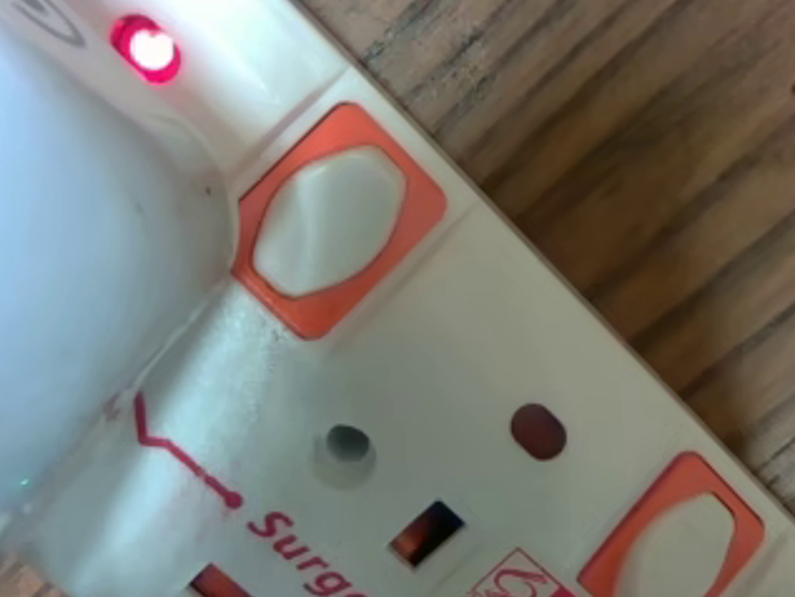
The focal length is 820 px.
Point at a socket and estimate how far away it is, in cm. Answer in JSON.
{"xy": [455, 530], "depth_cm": 9.0}
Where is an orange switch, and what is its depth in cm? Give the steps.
Pixel: (339, 219)
Opposite edges: (255, 295), (402, 148)
Size in pixels = sqrt((402 - 255)^2 + (295 - 148)^2) = 208 px
Actual size ≈ 2.1 cm
Depth = focal length * actual size / size in pixels = 820 * 2.1 / 208 = 8.3 cm
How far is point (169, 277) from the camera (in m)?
0.063
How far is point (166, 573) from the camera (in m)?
0.092
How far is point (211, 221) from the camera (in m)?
0.067
